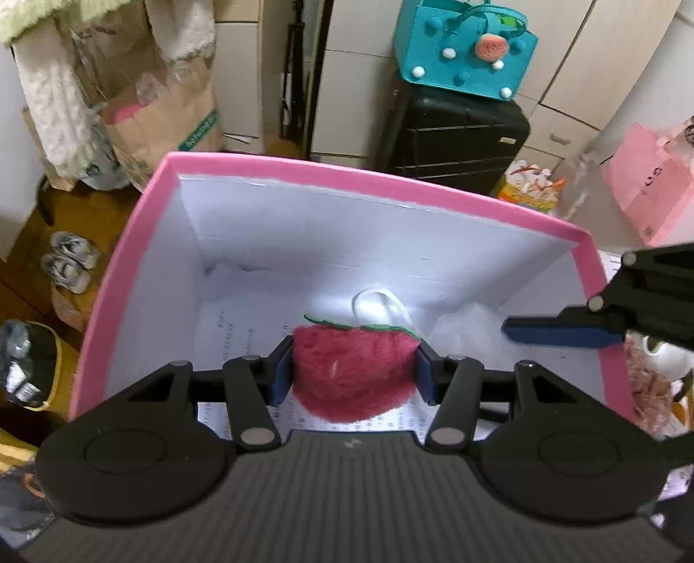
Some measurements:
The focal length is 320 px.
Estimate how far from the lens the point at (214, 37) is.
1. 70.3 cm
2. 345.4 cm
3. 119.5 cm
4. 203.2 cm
1
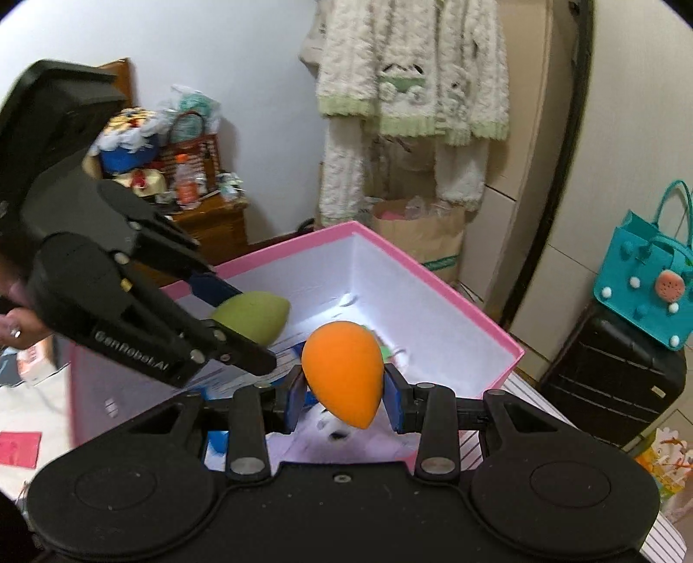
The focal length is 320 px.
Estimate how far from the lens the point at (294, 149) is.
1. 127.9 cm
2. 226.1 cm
1
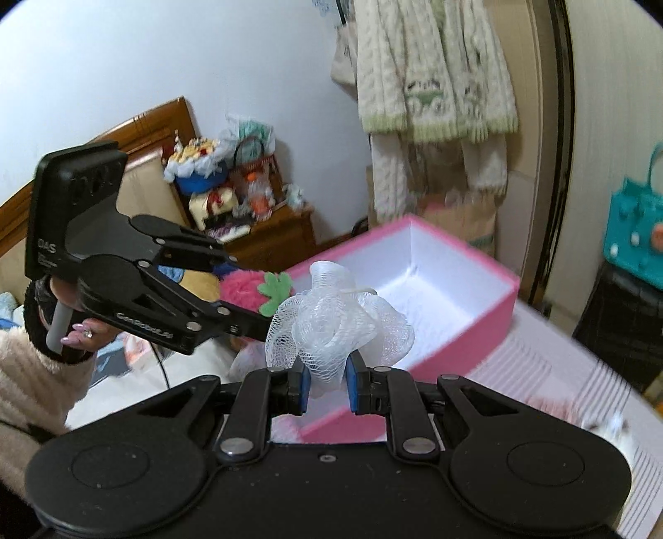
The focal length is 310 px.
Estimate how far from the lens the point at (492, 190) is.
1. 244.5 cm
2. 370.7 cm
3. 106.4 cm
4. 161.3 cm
3
